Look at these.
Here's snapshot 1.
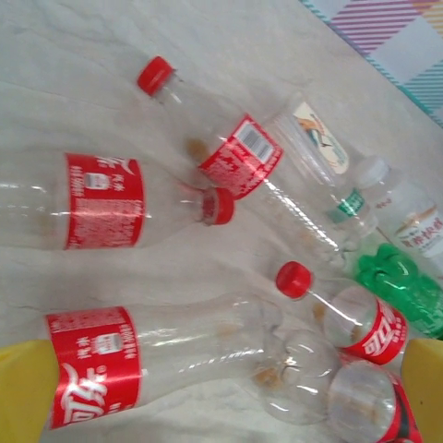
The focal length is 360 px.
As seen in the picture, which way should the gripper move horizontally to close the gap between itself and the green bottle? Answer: Right.
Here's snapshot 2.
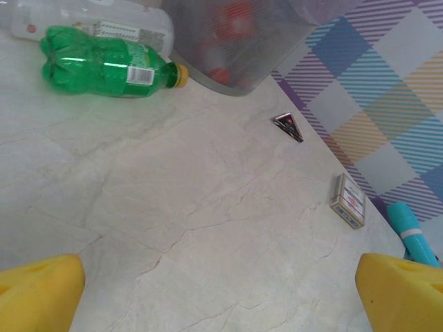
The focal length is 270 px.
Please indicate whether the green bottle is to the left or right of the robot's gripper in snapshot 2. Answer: Left.
